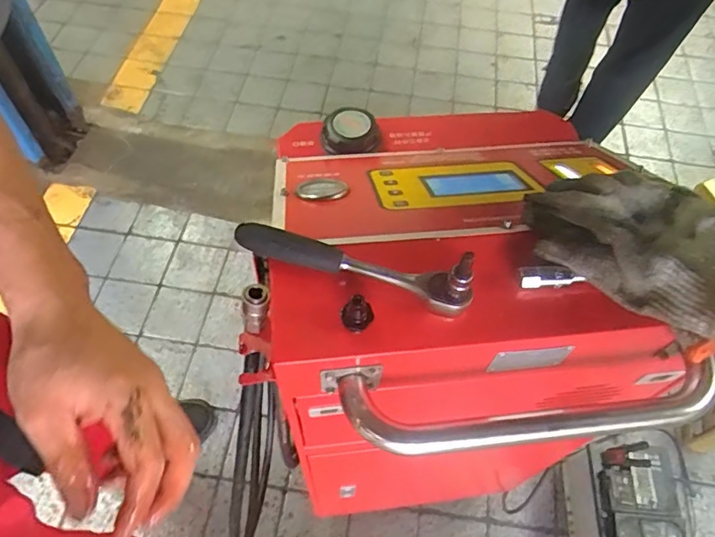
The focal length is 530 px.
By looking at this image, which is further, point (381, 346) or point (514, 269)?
point (514, 269)

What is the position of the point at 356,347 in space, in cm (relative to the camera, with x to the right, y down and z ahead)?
(-0.1, 5.9, 39.7)

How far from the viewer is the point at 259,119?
185.4 cm

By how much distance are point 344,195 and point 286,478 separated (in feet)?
2.900

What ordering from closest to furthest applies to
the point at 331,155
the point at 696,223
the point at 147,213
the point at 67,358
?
the point at 67,358
the point at 696,223
the point at 331,155
the point at 147,213

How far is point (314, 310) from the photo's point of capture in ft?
1.379

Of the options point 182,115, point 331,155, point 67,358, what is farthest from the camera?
point 182,115

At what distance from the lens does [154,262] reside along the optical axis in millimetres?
1522

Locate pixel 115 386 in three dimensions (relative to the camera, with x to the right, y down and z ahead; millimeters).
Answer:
(-145, 71, 323)

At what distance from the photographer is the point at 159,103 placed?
6.467 feet

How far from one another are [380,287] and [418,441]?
0.120 m

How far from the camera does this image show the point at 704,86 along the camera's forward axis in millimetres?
1831

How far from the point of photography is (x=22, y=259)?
344 millimetres

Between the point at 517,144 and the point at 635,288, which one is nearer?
the point at 635,288

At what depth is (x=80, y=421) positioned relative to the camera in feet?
1.085

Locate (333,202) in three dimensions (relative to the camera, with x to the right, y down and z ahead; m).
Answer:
(-0.024, -0.066, 0.533)

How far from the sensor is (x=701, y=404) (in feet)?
1.386

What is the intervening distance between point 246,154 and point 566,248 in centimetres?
150.7

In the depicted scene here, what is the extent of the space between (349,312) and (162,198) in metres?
1.407

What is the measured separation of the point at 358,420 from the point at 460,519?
89.9 cm

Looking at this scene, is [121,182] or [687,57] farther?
[687,57]

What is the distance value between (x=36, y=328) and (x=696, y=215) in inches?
18.35

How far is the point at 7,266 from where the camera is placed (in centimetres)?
34.4
